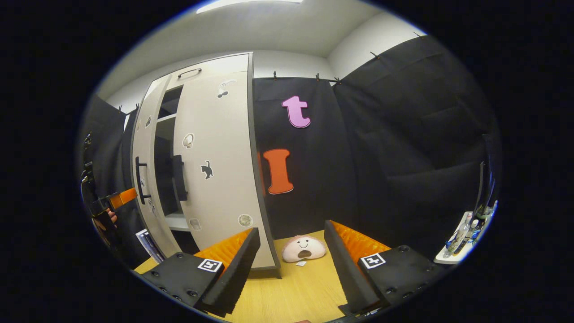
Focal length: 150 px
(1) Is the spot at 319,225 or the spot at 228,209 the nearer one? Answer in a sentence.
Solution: Of the two, the spot at 319,225 and the spot at 228,209, the one nearest the camera is the spot at 228,209.
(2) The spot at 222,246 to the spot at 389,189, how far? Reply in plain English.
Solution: Straight-line distance, the spot at 222,246 to the spot at 389,189: 96.8 cm.
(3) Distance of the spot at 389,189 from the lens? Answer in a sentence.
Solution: From where the picture was taken, the spot at 389,189 is about 74.7 cm away.
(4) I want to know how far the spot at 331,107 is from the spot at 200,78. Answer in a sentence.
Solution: Going straight from the spot at 331,107 to the spot at 200,78 covers 98.0 cm.
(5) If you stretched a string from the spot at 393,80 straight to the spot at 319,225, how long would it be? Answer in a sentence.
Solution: From the spot at 393,80 to the spot at 319,225 it is 126.6 cm.
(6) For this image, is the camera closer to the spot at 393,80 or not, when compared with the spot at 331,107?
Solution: yep
